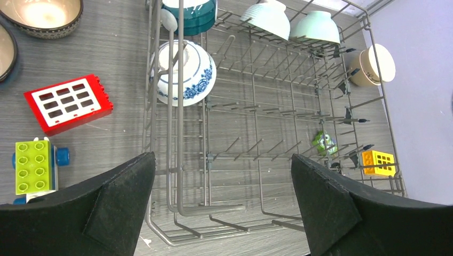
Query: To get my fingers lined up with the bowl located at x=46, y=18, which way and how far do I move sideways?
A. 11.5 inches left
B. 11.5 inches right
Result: A.
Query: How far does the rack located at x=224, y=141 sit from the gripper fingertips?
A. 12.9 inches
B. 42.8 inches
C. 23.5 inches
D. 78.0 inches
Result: A.
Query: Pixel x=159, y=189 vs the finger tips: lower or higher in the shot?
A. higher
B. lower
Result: B.
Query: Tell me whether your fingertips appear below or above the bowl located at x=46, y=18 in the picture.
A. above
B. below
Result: B.
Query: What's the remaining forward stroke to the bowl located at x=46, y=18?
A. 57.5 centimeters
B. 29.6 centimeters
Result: B.
